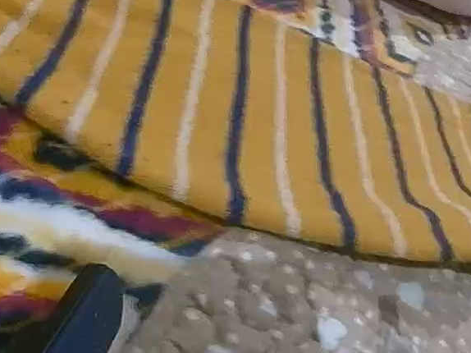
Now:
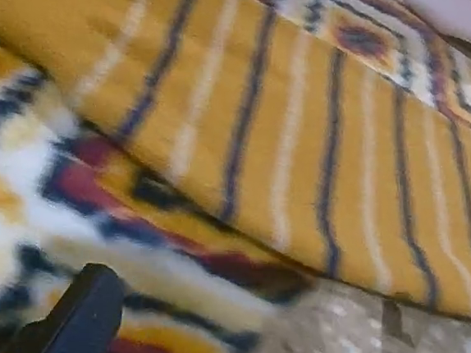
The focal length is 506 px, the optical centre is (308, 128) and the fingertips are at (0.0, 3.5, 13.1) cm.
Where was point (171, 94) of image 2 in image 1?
[73, 61]
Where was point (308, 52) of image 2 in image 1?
[213, 11]
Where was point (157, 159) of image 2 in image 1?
[58, 122]
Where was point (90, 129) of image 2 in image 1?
out of view
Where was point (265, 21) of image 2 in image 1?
out of view
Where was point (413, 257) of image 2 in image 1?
[329, 200]
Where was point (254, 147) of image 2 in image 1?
[157, 104]
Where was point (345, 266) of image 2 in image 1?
[252, 211]
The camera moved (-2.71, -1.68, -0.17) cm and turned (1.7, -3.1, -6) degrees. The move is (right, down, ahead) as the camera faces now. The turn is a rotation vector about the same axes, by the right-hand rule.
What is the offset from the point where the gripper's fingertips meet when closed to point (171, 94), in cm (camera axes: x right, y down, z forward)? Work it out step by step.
In image 1: (73, 61)
Lens distortion: too large to triangulate
Depth: about 19.1 cm
Right of the camera = (x - centre x) * depth / focal length = (171 - 308) * 19.1 / 506 = -5.2 cm
Down from the camera = (y - centre y) * depth / focal length = (94 - 128) * 19.1 / 506 = -1.3 cm
From the fingertips = (right, down, depth) - fingertips = (-5.2, -1.3, 19.1) - (0.0, 3.5, 13.1) = (-5.2, -4.8, 6.0) cm
Would closing now pinch that exact spot? no
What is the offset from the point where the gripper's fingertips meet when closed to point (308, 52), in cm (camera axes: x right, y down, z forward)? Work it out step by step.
In image 1: (213, 11)
Lens distortion: small
With the camera's turn undone = (213, 11) rotated by (-1.7, 3.1, 6) degrees = (253, 20)
Shift in x = 253 - 308 = -55 px
Pixels from centre = 253 - 308 = -55 px
Depth = (focal length * move right - pixels from centre * move ahead) / shift = (506 * (-2.71) - (-55) * (-0.17)) / (-55) = (-1371.26 - 9.35) / (-55) = -1380.61 / (-55) = 25.1 cm
Right of the camera = (x - centre x) * depth / focal length = (308 - 308) * 25.1 / 506 = 0.0 cm
Down from the camera = (y - centre y) * depth / focal length = (52 - 128) * 25.1 / 506 = -3.8 cm
From the fingertips = (right, down, depth) - fingertips = (0.0, -3.8, 25.1) - (0.0, 3.5, 13.1) = (0.0, -7.3, 12.0) cm
Would closing now pinch that exact spot? no
